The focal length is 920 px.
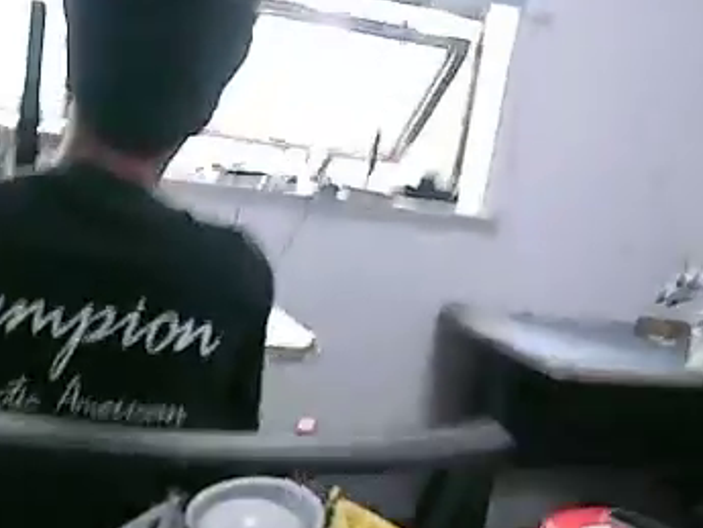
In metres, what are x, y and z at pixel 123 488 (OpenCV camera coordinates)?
(-0.133, 0.130, 0.520)

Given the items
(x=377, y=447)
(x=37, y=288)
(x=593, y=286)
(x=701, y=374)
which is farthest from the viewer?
(x=593, y=286)

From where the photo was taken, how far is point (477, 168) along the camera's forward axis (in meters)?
2.318

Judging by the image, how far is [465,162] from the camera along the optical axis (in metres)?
2.308

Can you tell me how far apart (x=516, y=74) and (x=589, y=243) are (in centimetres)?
47.6

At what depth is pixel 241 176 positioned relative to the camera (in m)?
2.187

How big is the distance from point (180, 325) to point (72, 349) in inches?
3.91

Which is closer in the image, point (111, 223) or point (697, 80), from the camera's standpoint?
point (111, 223)

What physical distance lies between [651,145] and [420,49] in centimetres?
66.2

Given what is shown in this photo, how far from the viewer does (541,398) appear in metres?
2.174

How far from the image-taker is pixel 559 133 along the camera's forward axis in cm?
235.5

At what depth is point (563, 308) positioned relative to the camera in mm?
2431

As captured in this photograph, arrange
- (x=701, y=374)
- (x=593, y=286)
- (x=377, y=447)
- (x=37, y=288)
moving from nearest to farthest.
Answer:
(x=377, y=447) → (x=37, y=288) → (x=701, y=374) → (x=593, y=286)

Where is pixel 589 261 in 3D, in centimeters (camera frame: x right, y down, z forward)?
(61.3, -0.2, 243.4)

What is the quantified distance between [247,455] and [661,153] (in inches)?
83.82

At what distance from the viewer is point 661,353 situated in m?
2.249

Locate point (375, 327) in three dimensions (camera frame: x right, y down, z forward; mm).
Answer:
(61, 158, 2299)

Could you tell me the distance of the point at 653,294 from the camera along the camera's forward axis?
2493 mm

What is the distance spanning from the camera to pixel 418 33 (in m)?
2.206

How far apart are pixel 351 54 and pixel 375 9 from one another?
11.1cm

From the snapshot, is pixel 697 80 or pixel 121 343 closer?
pixel 121 343

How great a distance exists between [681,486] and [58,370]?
6.396 feet
